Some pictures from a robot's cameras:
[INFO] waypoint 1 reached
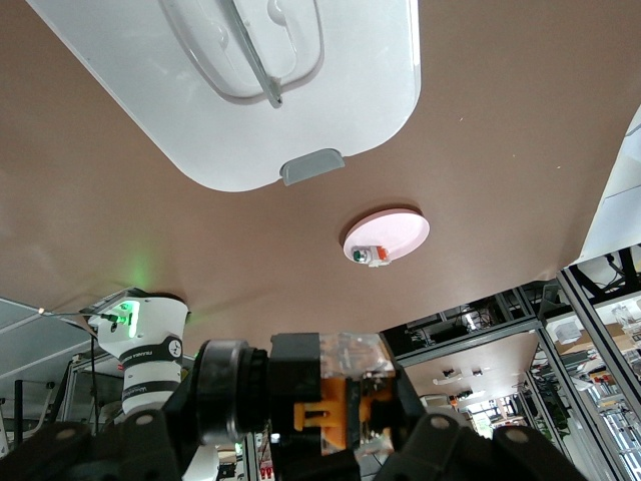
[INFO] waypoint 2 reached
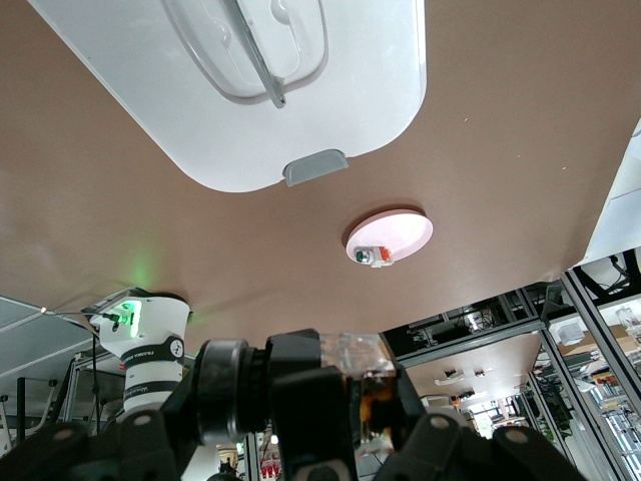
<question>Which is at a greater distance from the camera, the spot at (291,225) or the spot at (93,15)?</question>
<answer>The spot at (291,225).</answer>
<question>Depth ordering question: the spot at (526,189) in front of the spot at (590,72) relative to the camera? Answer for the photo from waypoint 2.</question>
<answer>No.</answer>
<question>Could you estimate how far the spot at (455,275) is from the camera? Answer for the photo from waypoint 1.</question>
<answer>1112 millimetres.</answer>
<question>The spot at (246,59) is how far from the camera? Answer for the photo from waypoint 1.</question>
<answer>288 millimetres.</answer>
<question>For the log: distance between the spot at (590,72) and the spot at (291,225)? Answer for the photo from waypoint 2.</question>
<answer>529 millimetres.</answer>
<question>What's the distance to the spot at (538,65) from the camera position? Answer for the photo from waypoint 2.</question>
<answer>532 millimetres.</answer>
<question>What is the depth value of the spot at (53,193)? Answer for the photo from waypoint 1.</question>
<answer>560 millimetres.</answer>
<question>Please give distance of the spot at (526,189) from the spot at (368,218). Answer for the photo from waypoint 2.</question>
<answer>335 millimetres.</answer>
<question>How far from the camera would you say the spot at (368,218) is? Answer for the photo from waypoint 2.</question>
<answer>771 millimetres.</answer>
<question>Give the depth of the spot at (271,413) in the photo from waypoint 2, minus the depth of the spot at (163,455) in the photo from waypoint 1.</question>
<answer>31 millimetres.</answer>
